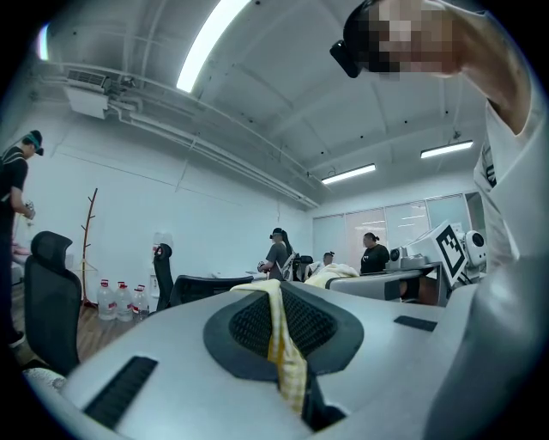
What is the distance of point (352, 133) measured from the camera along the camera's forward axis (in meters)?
2.288

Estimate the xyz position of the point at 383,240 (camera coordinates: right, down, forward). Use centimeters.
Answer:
(259.9, 52.0, 257.3)

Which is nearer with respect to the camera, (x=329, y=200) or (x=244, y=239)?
(x=244, y=239)

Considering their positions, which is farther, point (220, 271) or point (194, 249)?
point (220, 271)

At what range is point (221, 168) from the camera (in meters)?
2.456

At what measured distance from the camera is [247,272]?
2.333 meters

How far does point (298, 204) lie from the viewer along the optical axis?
4193 mm

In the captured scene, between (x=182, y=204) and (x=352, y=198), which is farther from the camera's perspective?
(x=352, y=198)

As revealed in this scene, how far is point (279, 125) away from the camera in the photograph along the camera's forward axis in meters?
2.203

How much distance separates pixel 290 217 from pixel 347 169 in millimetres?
2171

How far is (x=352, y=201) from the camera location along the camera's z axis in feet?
10.766

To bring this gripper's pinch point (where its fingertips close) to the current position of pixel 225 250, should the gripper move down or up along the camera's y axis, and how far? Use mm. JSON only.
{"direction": "down", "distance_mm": 539}

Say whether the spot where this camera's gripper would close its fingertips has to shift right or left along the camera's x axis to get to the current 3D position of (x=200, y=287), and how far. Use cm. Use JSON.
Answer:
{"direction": "left", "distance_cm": 27.0}

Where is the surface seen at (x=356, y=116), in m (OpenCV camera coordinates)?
(1.581, -1.986, 1.882)

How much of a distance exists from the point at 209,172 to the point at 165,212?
1.089m

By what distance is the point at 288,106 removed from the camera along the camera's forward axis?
188.6 centimetres

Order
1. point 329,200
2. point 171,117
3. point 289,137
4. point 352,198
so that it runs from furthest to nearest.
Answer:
1. point 329,200
2. point 352,198
3. point 289,137
4. point 171,117

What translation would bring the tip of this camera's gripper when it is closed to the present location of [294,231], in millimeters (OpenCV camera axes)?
(577, 333, 3697)

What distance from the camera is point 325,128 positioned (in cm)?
231.7

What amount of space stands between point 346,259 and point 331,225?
1042mm

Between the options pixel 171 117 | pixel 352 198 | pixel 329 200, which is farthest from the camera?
pixel 329 200

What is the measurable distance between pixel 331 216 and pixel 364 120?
2576 mm

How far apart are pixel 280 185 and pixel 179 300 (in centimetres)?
272.6

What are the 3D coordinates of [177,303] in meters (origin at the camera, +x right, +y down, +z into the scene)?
(-0.358, 0.315, 0.362)

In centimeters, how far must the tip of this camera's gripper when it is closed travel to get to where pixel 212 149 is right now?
225.3

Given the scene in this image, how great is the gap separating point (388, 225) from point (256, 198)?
327.4 cm

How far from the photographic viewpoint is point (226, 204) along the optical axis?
244.9 cm
